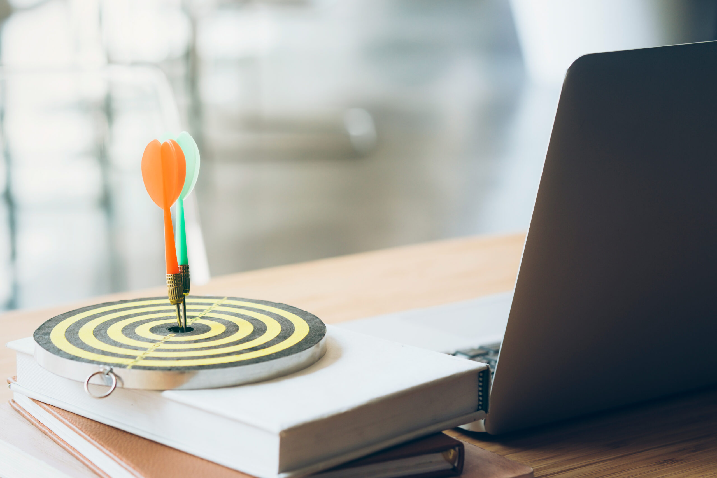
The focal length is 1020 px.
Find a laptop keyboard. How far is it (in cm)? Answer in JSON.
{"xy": [482, 354], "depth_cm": 70.1}
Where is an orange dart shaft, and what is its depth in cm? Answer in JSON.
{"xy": [170, 244], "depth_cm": 58.8}
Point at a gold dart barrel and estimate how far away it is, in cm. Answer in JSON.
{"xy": [176, 294], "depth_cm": 58.9}
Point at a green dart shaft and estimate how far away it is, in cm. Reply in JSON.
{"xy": [181, 233], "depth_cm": 60.1}
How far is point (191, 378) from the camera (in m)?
0.531
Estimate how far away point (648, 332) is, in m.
0.654
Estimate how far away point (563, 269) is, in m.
0.595
